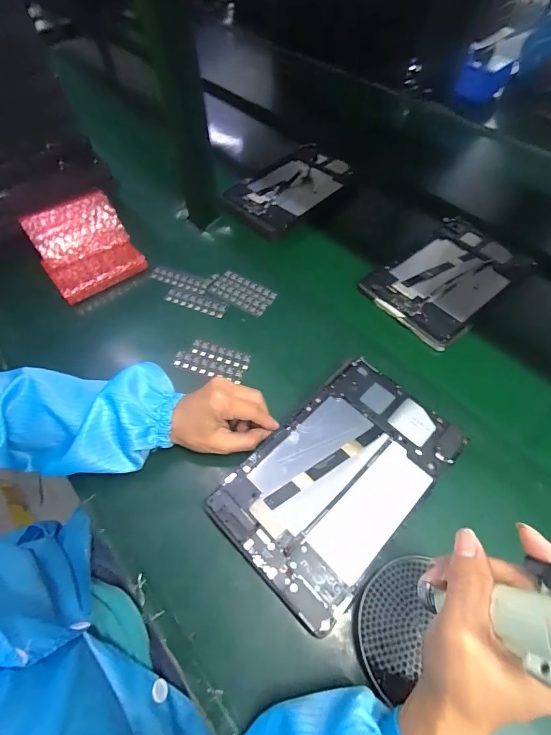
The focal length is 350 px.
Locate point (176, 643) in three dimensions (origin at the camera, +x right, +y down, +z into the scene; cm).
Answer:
(-8.4, 23.5, 30.0)

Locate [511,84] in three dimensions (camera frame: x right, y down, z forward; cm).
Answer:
(66.6, -79.8, 99.4)

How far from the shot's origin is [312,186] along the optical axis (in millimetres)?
640

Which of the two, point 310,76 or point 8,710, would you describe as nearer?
point 8,710

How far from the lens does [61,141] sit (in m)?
0.523

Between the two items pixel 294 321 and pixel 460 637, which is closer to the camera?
pixel 460 637

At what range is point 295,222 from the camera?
58.8 cm

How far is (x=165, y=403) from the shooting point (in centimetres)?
37.0

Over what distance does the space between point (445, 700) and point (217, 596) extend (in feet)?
0.639

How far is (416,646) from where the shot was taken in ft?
0.963

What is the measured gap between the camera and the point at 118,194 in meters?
0.592

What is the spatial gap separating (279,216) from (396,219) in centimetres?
23.3

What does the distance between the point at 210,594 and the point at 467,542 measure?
22.9 centimetres

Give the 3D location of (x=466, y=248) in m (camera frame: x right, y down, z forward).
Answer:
(0.304, -0.189, 0.561)

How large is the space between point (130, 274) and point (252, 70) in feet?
3.508

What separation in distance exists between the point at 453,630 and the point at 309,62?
1347 mm

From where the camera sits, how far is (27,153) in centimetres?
51.1

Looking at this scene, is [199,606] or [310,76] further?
[310,76]

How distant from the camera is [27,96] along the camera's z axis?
19.69 inches

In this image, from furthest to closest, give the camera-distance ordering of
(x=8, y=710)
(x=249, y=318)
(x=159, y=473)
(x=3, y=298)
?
1. (x=3, y=298)
2. (x=249, y=318)
3. (x=159, y=473)
4. (x=8, y=710)

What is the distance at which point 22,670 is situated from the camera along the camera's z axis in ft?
0.818

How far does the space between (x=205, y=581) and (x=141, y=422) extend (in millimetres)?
161

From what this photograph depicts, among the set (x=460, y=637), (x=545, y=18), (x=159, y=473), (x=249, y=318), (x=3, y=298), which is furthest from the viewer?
(x=545, y=18)
